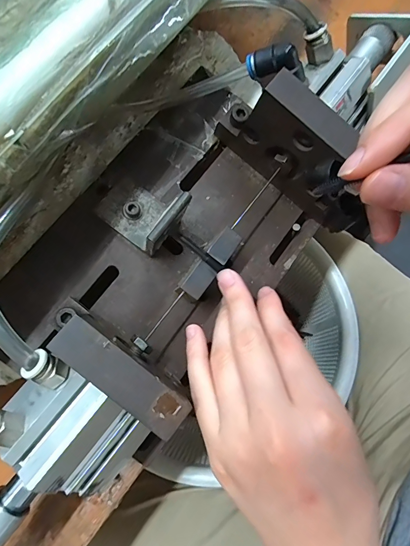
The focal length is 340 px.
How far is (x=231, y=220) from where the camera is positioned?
249mm

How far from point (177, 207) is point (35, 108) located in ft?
0.26

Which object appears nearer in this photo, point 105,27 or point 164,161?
point 105,27

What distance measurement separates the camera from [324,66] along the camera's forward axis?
214mm

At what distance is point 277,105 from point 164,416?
0.573 feet

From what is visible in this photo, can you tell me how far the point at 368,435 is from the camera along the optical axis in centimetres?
37.0

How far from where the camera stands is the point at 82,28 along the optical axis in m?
0.15

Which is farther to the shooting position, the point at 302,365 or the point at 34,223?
the point at 34,223

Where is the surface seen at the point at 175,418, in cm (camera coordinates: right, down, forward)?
(-1.4, 6.8, 15.8)

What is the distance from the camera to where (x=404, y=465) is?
0.32 meters

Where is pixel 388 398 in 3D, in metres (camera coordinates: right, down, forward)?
(0.204, 0.139, 0.379)

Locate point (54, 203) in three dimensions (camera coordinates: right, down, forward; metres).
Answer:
(-0.107, -0.050, 0.241)

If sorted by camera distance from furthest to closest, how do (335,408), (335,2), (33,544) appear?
(335,2)
(33,544)
(335,408)

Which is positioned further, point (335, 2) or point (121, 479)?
point (335, 2)

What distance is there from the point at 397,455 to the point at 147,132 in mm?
370

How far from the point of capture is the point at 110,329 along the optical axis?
222 mm

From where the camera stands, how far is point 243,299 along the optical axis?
0.19m

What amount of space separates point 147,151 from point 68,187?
0.06 metres

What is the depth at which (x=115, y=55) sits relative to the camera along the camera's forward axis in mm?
167

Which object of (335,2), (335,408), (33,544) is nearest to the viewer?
(335,408)

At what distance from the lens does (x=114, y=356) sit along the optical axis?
0.16 m

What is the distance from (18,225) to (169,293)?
115mm

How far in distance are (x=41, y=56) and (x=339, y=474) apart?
21.9 cm
